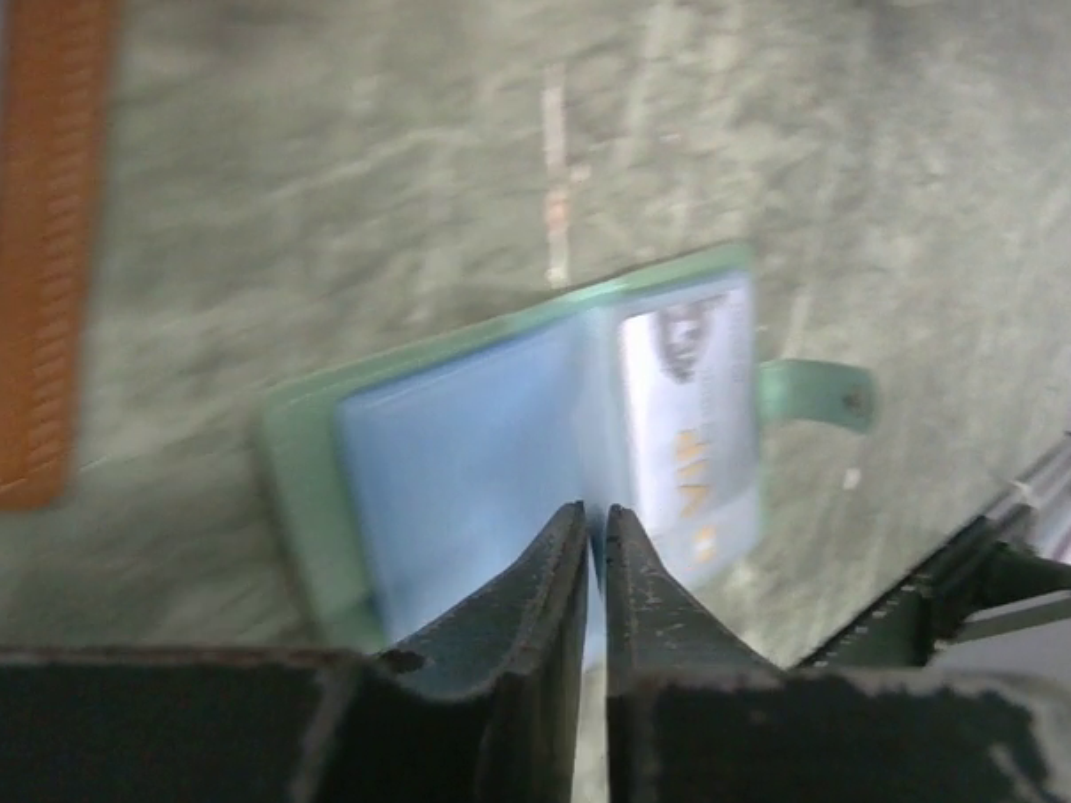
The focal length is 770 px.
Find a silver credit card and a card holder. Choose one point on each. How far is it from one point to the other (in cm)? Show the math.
Silver credit card: at (685, 341), depth ≈ 21.6 cm
Card holder: at (596, 399), depth ≈ 20.2 cm
Difference in the image plane ≈ 3.0 cm
Depth difference = 21.6 − 20.2 = 1.4 cm
Total distance = √(difference in the image plane² + depth difference²) = √(3.0² + 1.4²) = 3.3 cm
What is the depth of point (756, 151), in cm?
24.3
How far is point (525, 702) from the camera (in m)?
0.064
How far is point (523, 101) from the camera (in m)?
0.173
